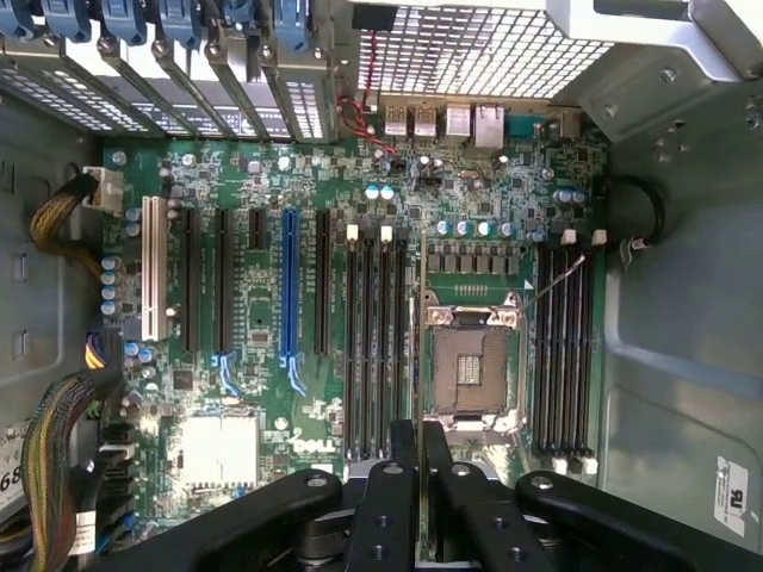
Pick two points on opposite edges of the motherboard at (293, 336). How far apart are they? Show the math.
Actual size ≈ 30.6 cm
Edges: (122, 339), (601, 333)
Size in pixels = √((601 - 122)² + (339 - 333)²) = 479 px
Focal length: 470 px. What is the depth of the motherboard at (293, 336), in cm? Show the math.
Depth = focal length × actual size / size in pixels = 470 × 30.6 / 479 = 30.0 cm
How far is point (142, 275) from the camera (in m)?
0.275
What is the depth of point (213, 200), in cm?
29.2
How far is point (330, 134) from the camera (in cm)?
27.6
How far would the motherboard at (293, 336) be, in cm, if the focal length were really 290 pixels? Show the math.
Depth = focal length × actual size / size in pixels = 290 × 30.6 / 479 = 18.5 cm
